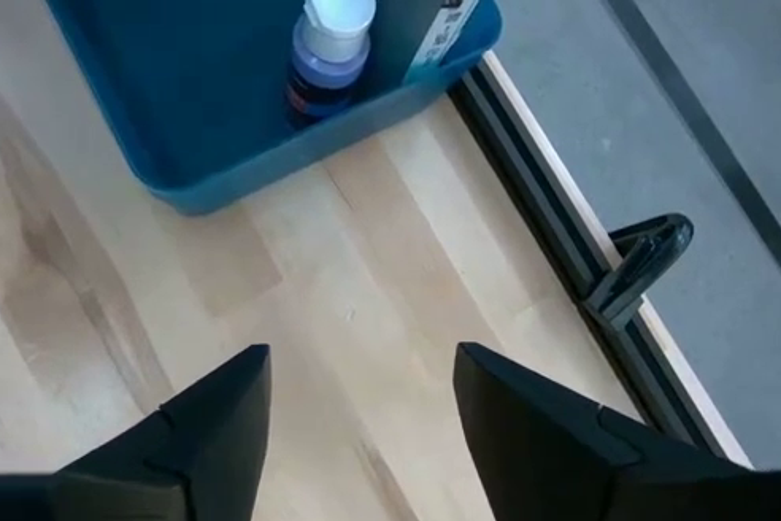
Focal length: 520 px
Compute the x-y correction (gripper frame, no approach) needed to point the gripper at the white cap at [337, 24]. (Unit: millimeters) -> It's 6 millimeters left and 78 millimeters up in the gripper's frame.
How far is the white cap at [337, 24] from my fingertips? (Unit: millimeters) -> That's about 143 millimeters.
